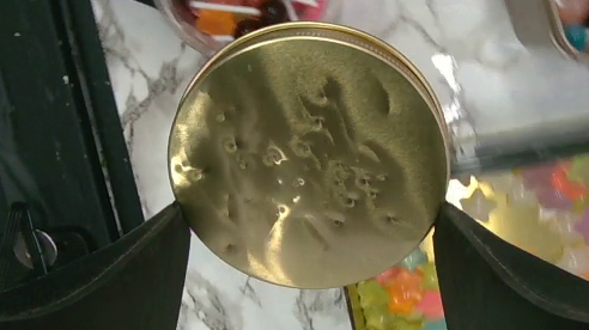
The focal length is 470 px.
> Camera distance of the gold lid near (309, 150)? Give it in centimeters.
13.3 centimeters.
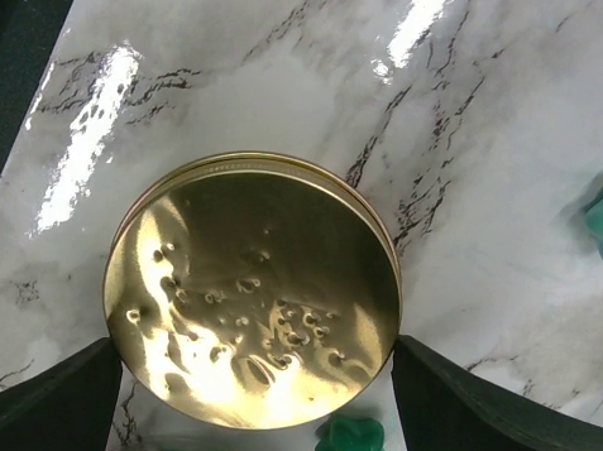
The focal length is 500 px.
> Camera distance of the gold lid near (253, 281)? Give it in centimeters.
14.3 centimeters.
